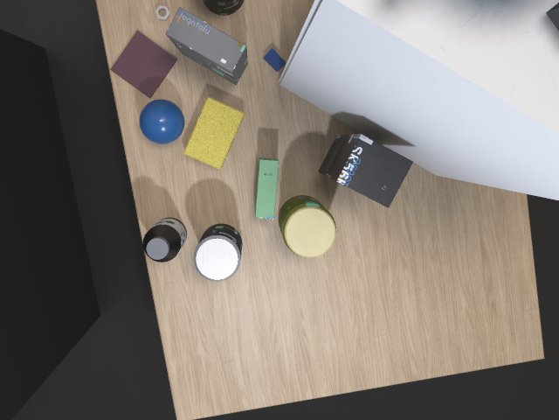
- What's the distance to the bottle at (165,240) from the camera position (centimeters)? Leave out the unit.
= 81.8
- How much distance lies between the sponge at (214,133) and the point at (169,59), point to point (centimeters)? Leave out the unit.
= 13.4
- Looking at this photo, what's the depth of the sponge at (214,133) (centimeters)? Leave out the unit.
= 89.3
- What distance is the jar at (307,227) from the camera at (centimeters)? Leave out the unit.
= 80.0
